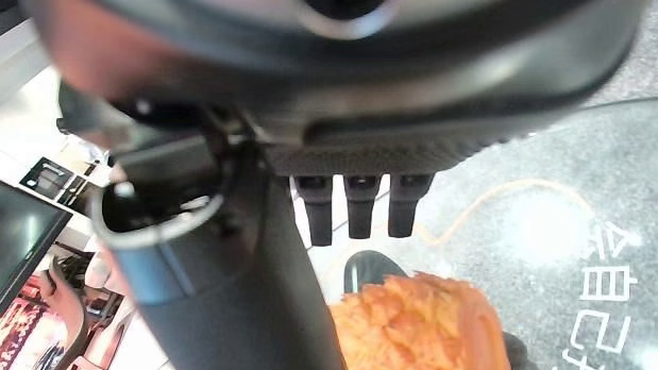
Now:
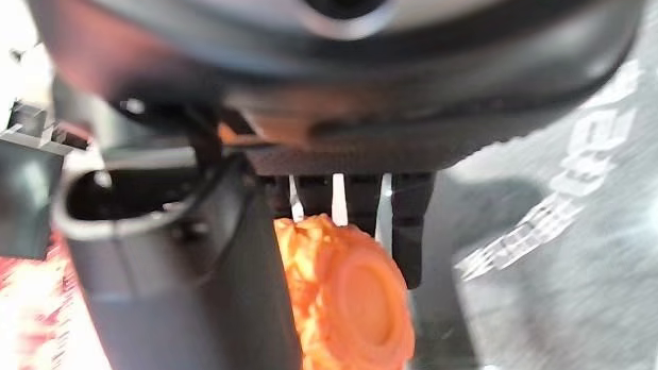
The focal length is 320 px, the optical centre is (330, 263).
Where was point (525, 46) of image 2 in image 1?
on the gripper
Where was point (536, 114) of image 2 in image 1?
on the gripper
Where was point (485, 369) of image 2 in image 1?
out of view
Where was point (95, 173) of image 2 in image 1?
on the gripper
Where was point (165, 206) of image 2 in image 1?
moved
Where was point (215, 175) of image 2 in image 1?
on the gripper
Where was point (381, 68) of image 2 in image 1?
on the gripper
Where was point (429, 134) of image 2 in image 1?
on the gripper
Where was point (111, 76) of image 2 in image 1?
on the gripper
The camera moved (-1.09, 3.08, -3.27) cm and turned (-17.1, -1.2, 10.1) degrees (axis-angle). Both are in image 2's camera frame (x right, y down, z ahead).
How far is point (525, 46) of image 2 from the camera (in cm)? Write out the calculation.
Match in image 1: it moves with the camera, so can't triangulate
Estimated depth ≈ 4.0 cm
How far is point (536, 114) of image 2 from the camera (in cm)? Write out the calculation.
Match in image 1: it moves with the camera, so can't triangulate
Estimated depth ≈ 5.1 cm
